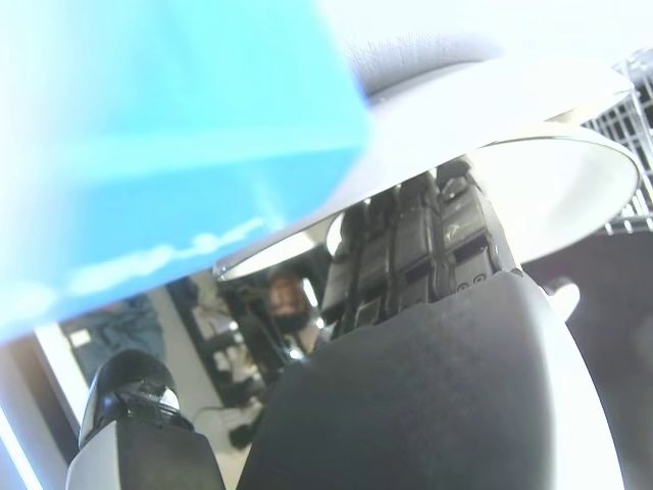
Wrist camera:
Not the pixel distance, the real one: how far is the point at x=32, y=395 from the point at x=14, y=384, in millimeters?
22 millimeters
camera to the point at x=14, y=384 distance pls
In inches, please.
14.3 inches
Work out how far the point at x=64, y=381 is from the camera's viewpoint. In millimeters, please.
414 millimeters
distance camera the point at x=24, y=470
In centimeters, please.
33.9 centimeters
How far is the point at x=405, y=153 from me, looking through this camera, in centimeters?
8.0 centimeters
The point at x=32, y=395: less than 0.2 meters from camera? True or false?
False
